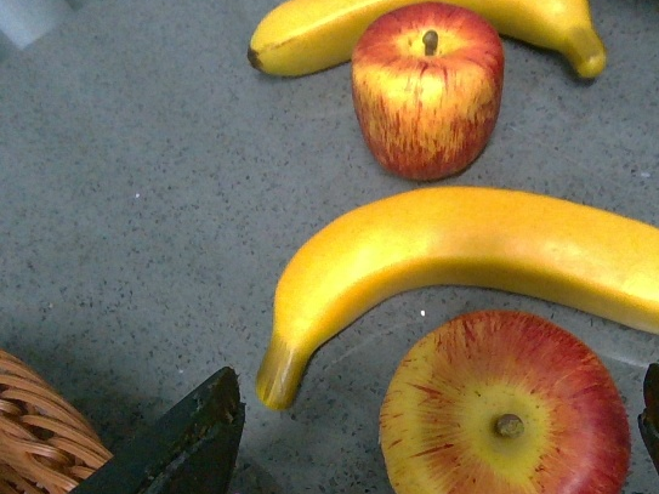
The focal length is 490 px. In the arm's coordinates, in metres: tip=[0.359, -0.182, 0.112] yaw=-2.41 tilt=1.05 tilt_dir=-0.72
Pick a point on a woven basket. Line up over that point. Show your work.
Woven basket: pixel (52, 450)
Spot straight below the gripper: (442, 408)
Error right in the image ≈ -0.110 m
Error up in the image ≈ -0.010 m
Image right, in the arm's axes = (cos(yaw), sin(yaw)) = (cos(-2.41), sin(-2.41)) = (-0.744, -0.668)
Image up, in the arm's axes = (-sin(yaw), cos(yaw)) = (0.668, -0.744)
Move = error right × image right + error up × image up = -0.110 × (-0.744, -0.668) + (-0.010) × (0.668, -0.744) = (0.075, 0.081) m
New position = tip + move = (0.359, -0.182) + (0.075, 0.081) = (0.434, -0.101) m
Distance to move = √(0.075² + 0.081²) = 0.110 m
Lined up to begin with (within 0.02 m)? 0.110 ≥ 0.02, so no
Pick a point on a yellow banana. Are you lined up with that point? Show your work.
Yellow banana: pixel (308, 35)
Spot straight below the gripper: (442, 408)
Error right in the image ≈ -0.066 m
Error up in the image ≈ 0.211 m
Image right, in the arm's axes = (cos(yaw), sin(yaw)) = (cos(-2.41), sin(-2.41)) = (-0.744, -0.668)
Image up, in the arm's axes = (-sin(yaw), cos(yaw)) = (0.668, -0.744)
Move = error right × image right + error up × image up = -0.066 × (-0.744, -0.668) + 0.211 × (0.668, -0.744) = (0.190, -0.113) m
New position = tip + move = (0.359, -0.182) + (0.190, -0.113) = (0.549, -0.295) m
Distance to move = √(0.190² + (-0.113)²) = 0.221 m
Lined up (within 0.02 m)? 0.221 ≥ 0.02, so no
